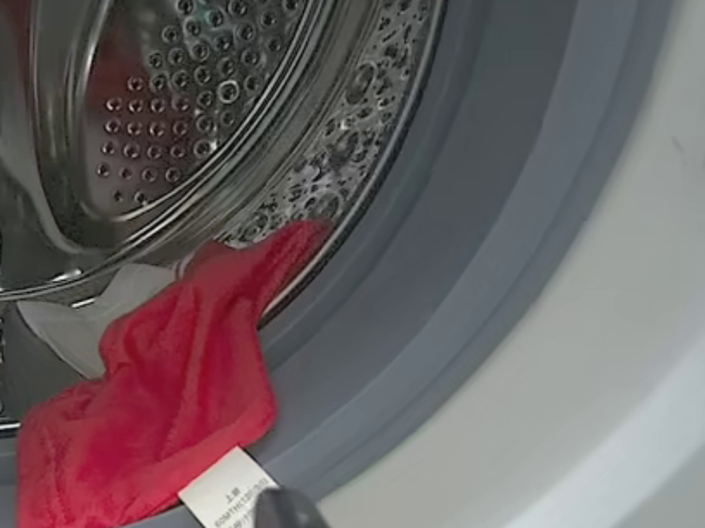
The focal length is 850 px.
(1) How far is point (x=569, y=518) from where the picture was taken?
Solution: 12.0 inches
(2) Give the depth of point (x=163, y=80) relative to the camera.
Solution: 22.2 inches
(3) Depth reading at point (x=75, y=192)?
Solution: 22.2 inches
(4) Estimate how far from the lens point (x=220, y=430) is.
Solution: 10.5 inches
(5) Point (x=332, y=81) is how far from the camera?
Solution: 22.3 inches
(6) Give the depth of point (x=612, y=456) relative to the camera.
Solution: 11.6 inches
